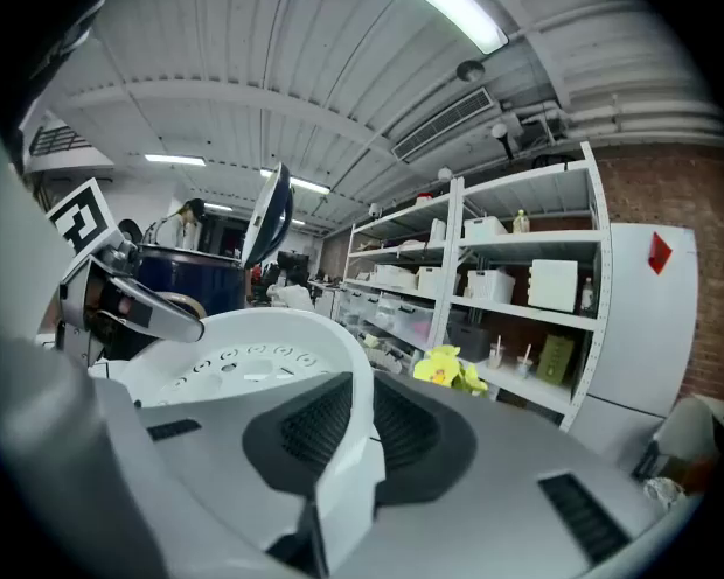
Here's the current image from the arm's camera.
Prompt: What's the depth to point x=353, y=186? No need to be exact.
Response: roughly 317 cm

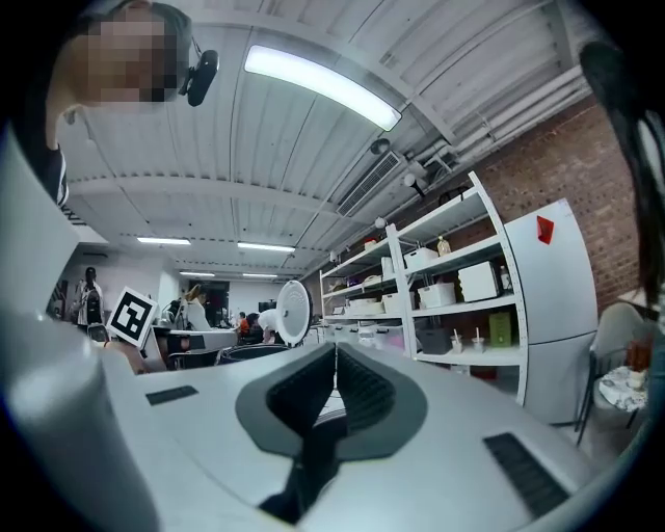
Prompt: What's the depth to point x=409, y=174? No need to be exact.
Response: roughly 153 cm

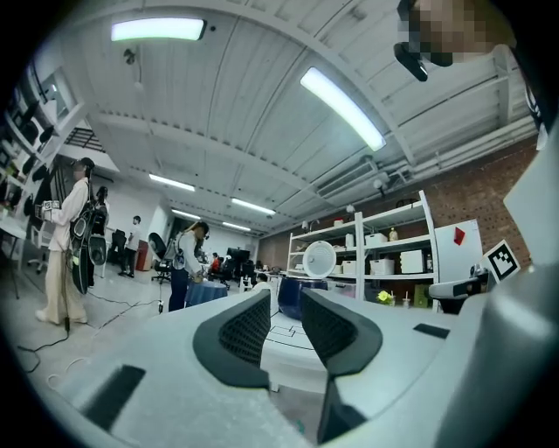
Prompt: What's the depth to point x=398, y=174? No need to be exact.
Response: roughly 178 cm

